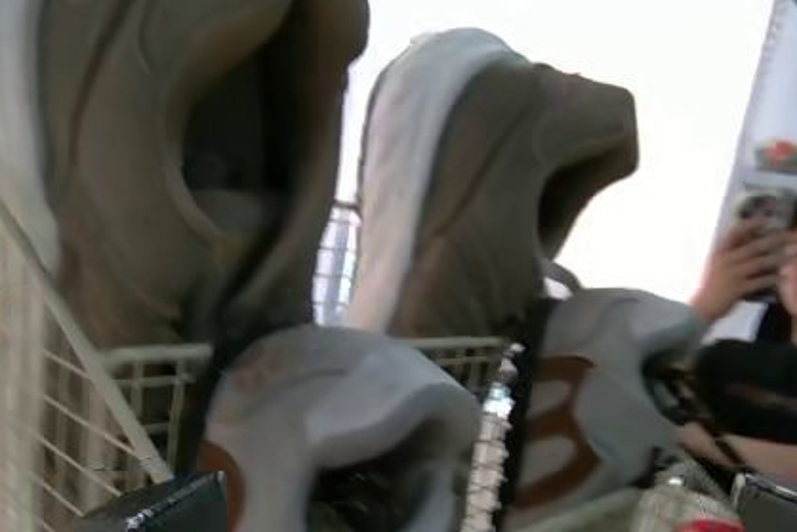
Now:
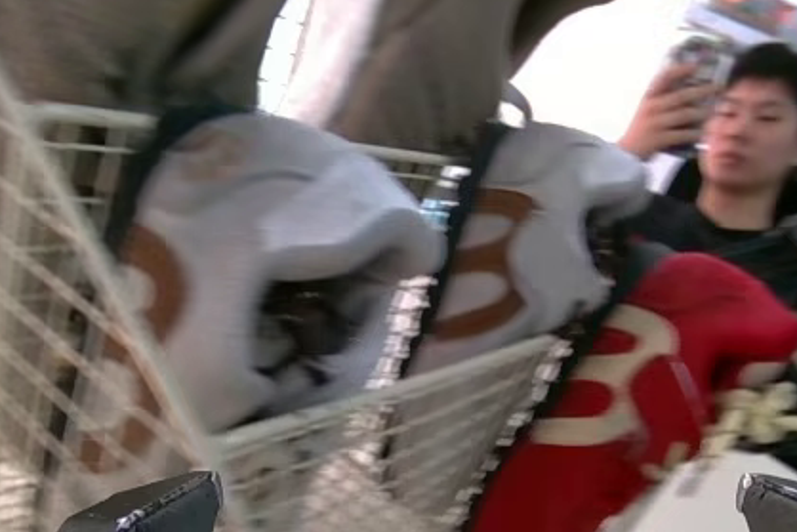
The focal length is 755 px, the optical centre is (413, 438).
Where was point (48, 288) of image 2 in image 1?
hidden
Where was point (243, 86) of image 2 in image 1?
[294, 309]
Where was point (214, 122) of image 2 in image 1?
[262, 340]
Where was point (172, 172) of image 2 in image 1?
[228, 389]
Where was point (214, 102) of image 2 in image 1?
[267, 325]
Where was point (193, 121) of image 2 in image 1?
[246, 342]
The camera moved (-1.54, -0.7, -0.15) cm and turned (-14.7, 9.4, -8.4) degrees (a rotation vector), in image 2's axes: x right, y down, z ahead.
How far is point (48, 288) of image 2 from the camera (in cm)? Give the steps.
Same point in image 1: hidden, so can't triangulate
Estimated depth ≈ 17.4 cm
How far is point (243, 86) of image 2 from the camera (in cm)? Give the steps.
Same point in image 1: (294, 309)
Lens distortion: small
With the camera's turn undone = (294, 309) rotated by (14.7, -9.4, 8.4) degrees = (184, 57)
Parallax in x = 184 − 243 = -59 px
Pixels from centre = 184 − 413 = -229 px
Depth = (focal length × move right − pixels from centre × move ahead) ÷ parallax = (755 × (-1.54) − (-229) × (-0.15)) ÷ (-59) = (-1162.7 − 34.35) ÷ (-59) = -1197.05 ÷ (-59) = 20.3 cm
